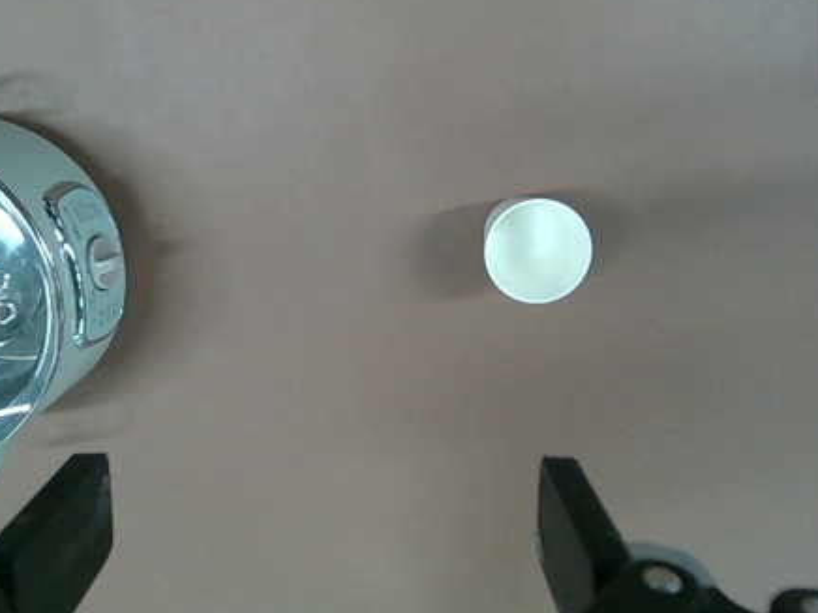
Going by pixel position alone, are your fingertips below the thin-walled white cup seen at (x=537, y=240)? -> Yes
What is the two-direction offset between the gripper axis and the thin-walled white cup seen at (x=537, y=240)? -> Right: 13.9 cm and up: 1.3 cm
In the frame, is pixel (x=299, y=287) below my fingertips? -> No
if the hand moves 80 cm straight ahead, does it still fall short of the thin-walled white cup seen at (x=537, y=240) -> No
